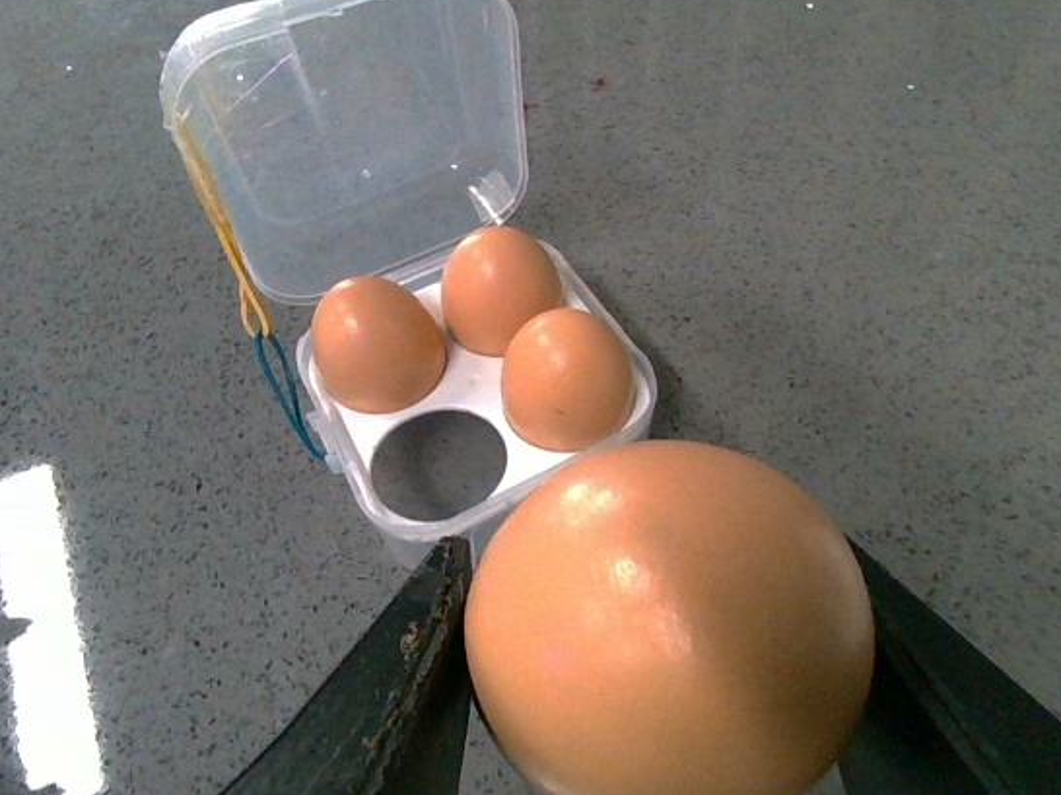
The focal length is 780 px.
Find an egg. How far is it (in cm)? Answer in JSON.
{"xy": [667, 638], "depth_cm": 6.8}
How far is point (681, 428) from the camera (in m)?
0.278
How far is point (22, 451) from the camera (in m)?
0.289
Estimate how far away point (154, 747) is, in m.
0.220
